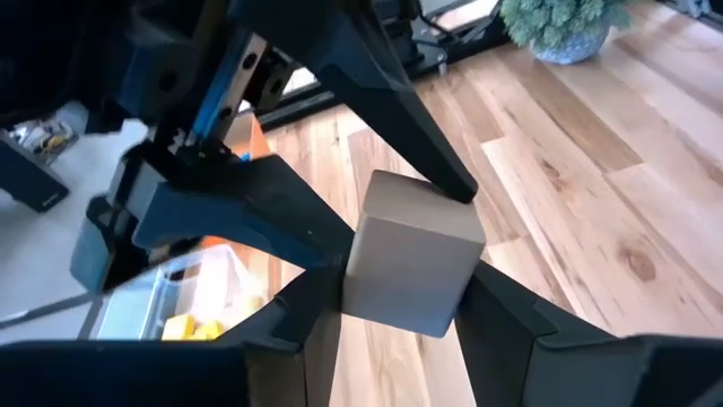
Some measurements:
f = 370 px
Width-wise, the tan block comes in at 3 cm.
